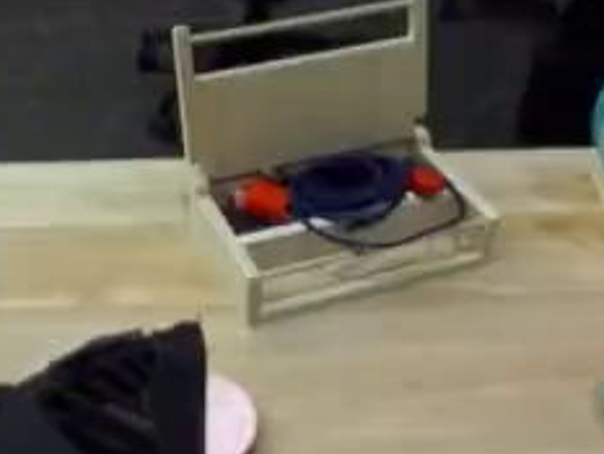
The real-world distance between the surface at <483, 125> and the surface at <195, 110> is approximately six feet.
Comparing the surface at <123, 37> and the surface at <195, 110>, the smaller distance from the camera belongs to the surface at <195, 110>.
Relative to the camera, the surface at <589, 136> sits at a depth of six feet.
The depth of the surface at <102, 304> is two feet.
